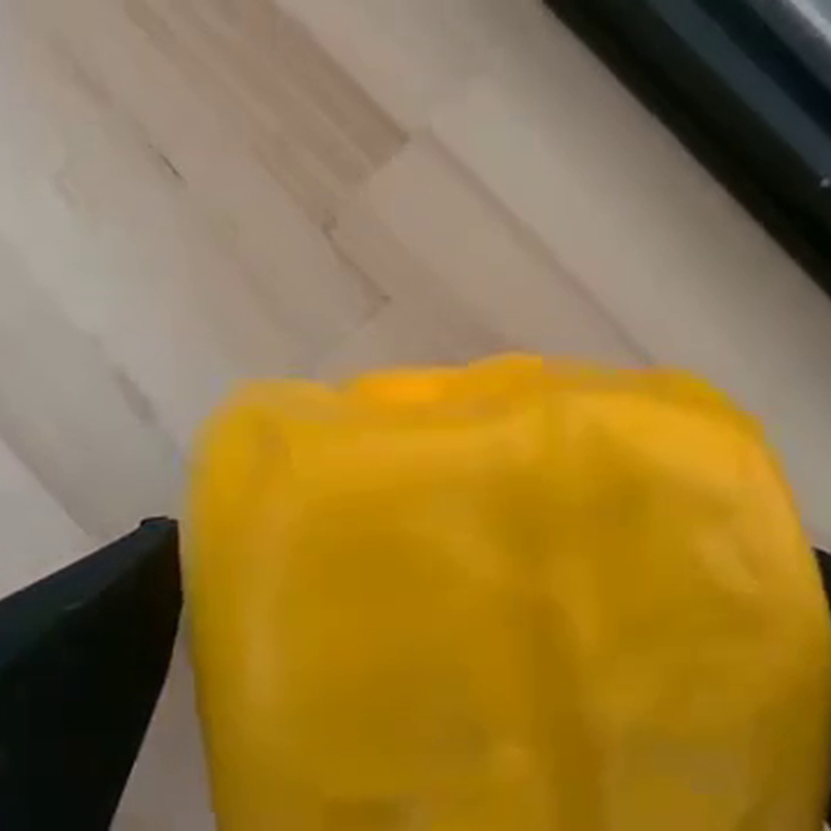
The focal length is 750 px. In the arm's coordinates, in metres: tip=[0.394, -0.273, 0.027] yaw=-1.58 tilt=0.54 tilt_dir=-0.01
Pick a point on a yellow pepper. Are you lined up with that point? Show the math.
Yellow pepper: pixel (497, 575)
Where the gripper would land: (462, 548)
Offset right in the image ≈ 0.001 m
Offset up in the image ≈ -0.003 m
Image right, in the arm's axes = (cos(yaw), sin(yaw)) = (cos(-1.58), sin(-1.58)) = (-0.009, -1.000)
Image up, in the arm's axes = (-sin(yaw), cos(yaw)) = (1.000, -0.009)
Move = offset right * image right + offset up * image up = 0.001 * (-0.009, -1.000) + (-0.003) * (1.000, -0.009) = (-0.003, -0.001) m
Goal = tip + move = (0.394, -0.273) + (-0.003, -0.001) = (0.391, -0.274) m
Length of the move = sqrt((-0.003)^2 + (-0.001)^2) = 0.003 m
Lined up (within 0.02 m)? 0.003 < 0.02, so yes
